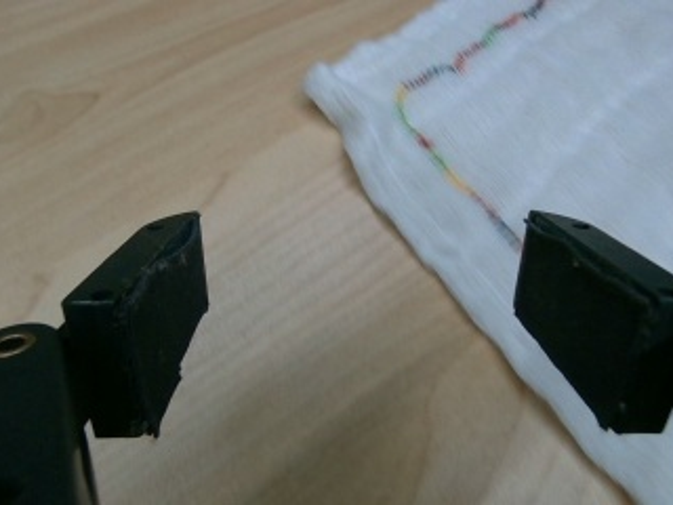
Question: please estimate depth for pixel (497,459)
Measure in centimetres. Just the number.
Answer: 12.0

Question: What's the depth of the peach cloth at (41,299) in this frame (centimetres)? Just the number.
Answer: not visible

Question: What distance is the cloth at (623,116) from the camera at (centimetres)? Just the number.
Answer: 18.6

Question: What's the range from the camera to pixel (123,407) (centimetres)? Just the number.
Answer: 7.0

